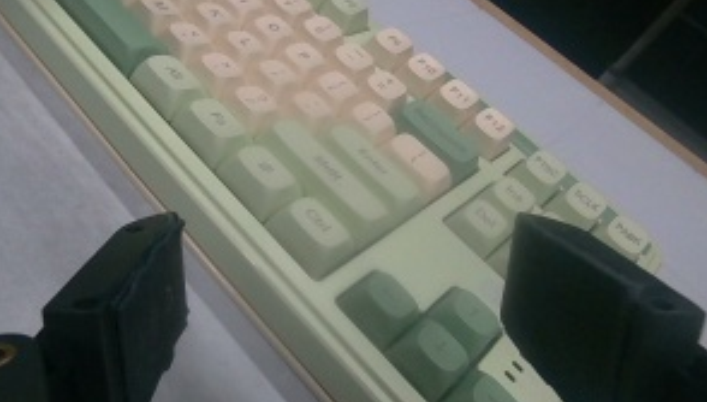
Prompt: Estimate how far from the lens point (282, 191) is.
Response: 154 millimeters

Prompt: I'd like the distance from the camera to point (306, 374).
Response: 143 millimeters

Prompt: Estimate depth: point (13, 73).
Response: 177 millimeters

Prompt: Tell me whether point (559, 73) is closer to the camera than point (309, 116). Reply YES or NO.
Response: NO

Prompt: If I'm looking through this camera, how far away is point (371, 92)?
Response: 208 millimeters

Prompt: Depth estimate for point (18, 54), please.
Response: 184 millimeters

Prompt: Estimate, in the real 3D scene, the distance from point (306, 374) to point (18, 54).
Response: 156 millimeters

